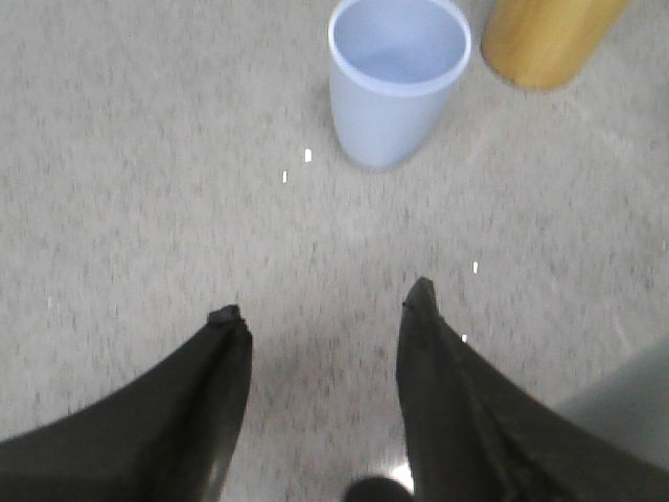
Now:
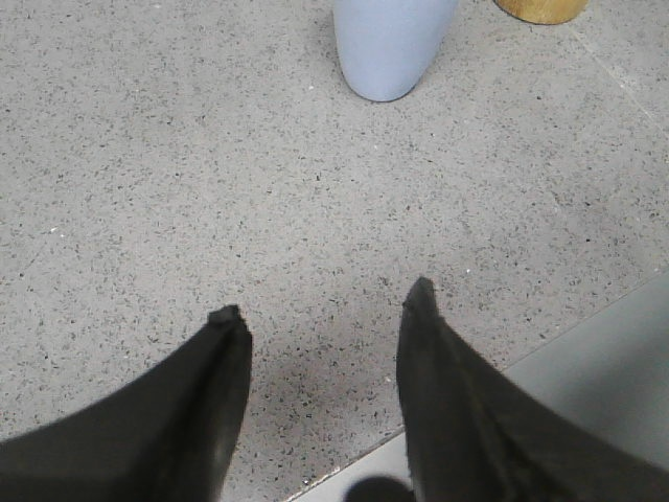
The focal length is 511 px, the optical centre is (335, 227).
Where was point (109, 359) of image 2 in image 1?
hidden
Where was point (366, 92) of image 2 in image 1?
[362, 161]
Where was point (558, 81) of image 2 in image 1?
[553, 147]
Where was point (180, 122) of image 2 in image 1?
[177, 192]
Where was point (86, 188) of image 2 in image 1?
[82, 261]
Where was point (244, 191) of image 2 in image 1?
[240, 263]
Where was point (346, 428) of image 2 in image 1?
out of view
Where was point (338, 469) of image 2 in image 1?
out of view
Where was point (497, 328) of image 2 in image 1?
hidden
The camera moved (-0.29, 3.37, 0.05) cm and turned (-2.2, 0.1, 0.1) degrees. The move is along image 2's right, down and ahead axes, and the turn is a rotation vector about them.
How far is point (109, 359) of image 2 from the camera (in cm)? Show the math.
Match in image 1: hidden, so can't triangulate
Depth ≈ 28.5 cm
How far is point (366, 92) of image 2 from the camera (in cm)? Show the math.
Match in image 1: (362, 161)
Lens distortion: small
With the camera's turn undone = (362, 161) rotated by (2.2, -0.1, -0.1) degrees = (361, 141)
Disparity in y = 141 − 92 = 49 px
Pixels from centre = 141 − 227 = -86 px
Depth = (focal length × move down − pixels from centre × move ahead) / disparity = (511 × 3.37 − (-86) × 0.05) / 49 = (1722.07 − (-4.3)) / 49 = 1726.37 / 49 = 35.2 cm
